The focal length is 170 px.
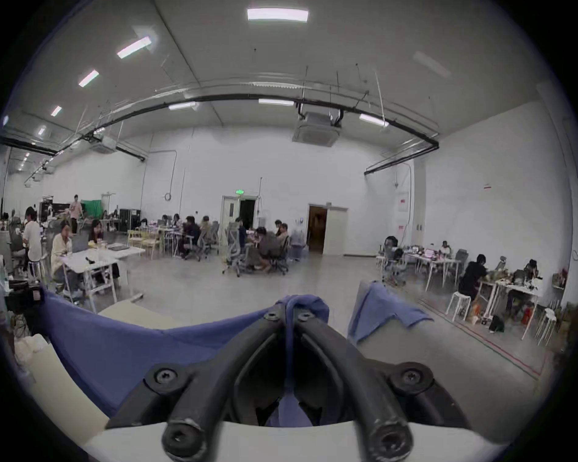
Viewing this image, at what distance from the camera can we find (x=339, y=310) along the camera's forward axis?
2600 millimetres

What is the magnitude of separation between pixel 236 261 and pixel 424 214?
731.5 centimetres

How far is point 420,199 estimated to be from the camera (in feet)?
19.114

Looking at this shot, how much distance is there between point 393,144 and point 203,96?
762.7 centimetres

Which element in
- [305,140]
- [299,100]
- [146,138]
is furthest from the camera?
[146,138]

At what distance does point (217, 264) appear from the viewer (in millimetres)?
4316

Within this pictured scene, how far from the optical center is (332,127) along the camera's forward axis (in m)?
3.093

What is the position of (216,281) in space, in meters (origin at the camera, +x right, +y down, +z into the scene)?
(-1.443, 1.010, 3.204)

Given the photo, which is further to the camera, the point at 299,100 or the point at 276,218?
the point at 276,218

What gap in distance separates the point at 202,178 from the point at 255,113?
3.441 metres

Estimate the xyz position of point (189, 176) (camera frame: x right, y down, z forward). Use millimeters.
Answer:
(-4276, -2349, 6457)

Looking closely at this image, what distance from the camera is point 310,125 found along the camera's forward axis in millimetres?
3114

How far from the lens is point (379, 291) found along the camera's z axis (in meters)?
0.845

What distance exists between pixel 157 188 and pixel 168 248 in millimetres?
3742

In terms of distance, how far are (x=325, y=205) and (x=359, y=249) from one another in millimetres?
2487

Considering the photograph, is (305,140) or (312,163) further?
(312,163)

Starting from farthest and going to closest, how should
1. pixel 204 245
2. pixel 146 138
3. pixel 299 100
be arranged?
pixel 146 138, pixel 204 245, pixel 299 100

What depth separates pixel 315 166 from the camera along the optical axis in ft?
22.423

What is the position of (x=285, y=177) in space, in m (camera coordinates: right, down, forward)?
(-0.139, -2.135, 6.784)

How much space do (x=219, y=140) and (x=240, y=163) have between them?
1497mm

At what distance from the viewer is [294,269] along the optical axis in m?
4.729

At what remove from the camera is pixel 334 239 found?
7136 millimetres

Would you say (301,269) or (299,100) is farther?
(301,269)
